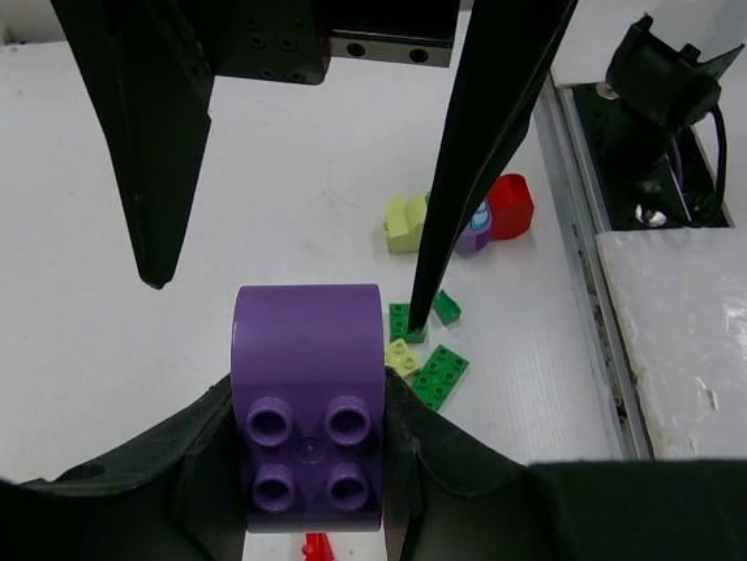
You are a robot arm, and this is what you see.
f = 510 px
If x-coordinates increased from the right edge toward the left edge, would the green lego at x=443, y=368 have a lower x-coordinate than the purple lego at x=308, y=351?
Yes.
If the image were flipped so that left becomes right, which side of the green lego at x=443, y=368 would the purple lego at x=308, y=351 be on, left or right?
Right.
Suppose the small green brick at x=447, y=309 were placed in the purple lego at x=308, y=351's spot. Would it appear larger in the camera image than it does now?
Yes.
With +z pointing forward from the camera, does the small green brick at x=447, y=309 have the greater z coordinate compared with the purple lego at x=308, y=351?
Yes.
